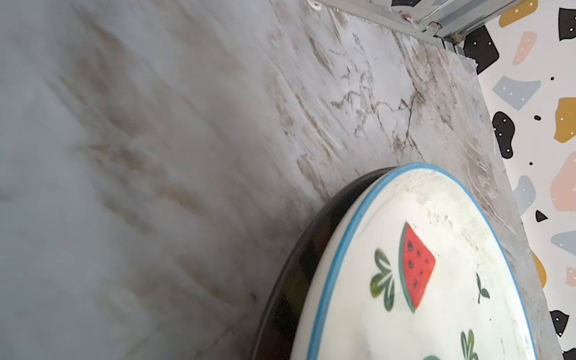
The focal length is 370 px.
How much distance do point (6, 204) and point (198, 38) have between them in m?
0.08

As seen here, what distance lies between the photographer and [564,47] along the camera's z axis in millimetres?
344

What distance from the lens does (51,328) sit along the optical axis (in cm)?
9.7

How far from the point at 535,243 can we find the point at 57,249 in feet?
1.44

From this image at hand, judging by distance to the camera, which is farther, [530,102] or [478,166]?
[530,102]

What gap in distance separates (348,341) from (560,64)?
0.38 meters

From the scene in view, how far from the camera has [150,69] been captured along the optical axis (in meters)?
0.13

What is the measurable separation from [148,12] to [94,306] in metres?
0.09

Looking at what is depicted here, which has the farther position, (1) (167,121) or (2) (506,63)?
(2) (506,63)

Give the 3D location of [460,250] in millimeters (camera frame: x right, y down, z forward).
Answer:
(97, 37, 196)

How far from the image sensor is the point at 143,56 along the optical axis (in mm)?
132

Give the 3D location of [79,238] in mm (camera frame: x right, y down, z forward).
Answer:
(-54, 14, 106)

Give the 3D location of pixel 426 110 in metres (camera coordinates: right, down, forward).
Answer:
(0.105, -0.048, 0.268)

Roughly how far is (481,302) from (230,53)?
180mm

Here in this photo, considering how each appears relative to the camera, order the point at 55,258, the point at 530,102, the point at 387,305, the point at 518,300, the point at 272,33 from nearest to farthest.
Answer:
1. the point at 55,258
2. the point at 387,305
3. the point at 272,33
4. the point at 518,300
5. the point at 530,102

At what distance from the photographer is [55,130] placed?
0.11 metres

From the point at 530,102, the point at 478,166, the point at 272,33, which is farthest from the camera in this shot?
the point at 530,102

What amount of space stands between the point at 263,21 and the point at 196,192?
0.288 feet

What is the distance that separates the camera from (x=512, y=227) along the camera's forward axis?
0.33 meters

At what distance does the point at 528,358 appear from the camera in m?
0.20

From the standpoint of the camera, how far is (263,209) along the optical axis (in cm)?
14.6

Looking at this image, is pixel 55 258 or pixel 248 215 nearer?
pixel 55 258

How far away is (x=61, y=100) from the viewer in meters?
0.11
